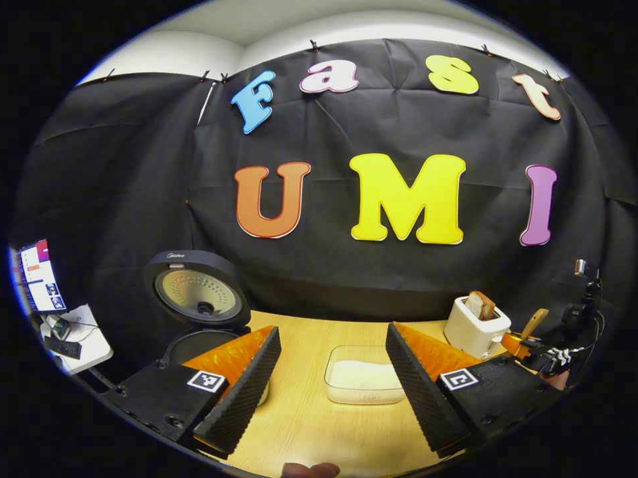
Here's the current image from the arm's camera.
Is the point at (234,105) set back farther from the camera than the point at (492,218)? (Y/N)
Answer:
Y
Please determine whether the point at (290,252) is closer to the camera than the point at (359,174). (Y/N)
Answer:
N
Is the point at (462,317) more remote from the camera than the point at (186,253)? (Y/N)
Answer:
Y
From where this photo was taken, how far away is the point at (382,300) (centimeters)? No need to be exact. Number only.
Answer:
62
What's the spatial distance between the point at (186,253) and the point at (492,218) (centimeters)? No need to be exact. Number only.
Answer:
76
